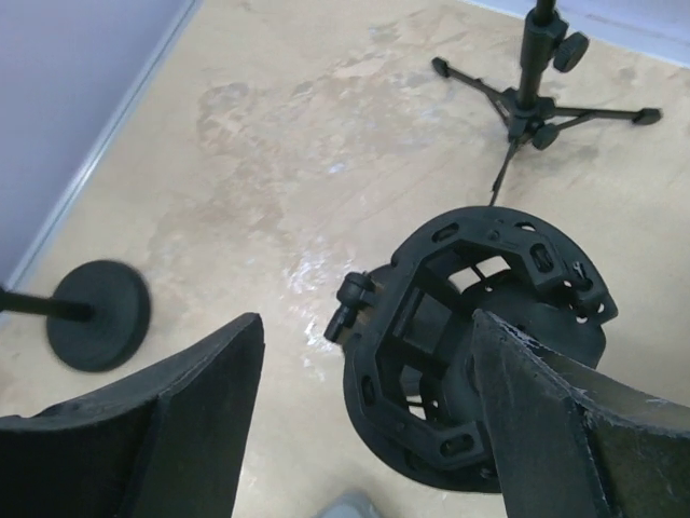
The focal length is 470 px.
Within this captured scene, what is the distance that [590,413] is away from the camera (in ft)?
0.228

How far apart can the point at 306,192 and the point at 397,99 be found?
0.123m

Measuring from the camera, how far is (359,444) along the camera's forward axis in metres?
0.377

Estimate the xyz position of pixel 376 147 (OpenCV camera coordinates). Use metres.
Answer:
(0.030, -0.104, 0.438)

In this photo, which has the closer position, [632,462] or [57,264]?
[632,462]

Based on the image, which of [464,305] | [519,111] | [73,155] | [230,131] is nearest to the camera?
[464,305]

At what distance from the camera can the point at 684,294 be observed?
13.45 inches

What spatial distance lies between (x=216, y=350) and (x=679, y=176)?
1.322 ft

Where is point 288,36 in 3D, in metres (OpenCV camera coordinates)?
(-0.059, -0.233, 0.495)

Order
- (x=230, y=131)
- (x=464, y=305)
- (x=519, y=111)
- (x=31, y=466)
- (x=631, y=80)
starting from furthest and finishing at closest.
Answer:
(x=230, y=131) → (x=631, y=80) → (x=519, y=111) → (x=464, y=305) → (x=31, y=466)

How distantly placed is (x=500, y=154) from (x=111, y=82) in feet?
1.463

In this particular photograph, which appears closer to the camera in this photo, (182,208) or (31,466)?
(31,466)

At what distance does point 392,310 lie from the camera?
0.558 feet

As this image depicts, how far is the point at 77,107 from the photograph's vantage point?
0.536m

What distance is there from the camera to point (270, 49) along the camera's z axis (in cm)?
49.7

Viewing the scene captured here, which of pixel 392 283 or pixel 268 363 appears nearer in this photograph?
pixel 392 283

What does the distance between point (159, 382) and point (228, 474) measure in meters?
0.034

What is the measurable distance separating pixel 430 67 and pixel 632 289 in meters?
0.267

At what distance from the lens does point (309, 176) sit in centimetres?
44.8

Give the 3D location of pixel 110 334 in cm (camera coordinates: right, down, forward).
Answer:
(-21.8, 7.0, 44.5)

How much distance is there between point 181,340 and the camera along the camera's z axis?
1.446ft

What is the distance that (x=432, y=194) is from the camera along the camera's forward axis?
0.413 metres

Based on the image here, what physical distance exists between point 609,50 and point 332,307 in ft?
1.099
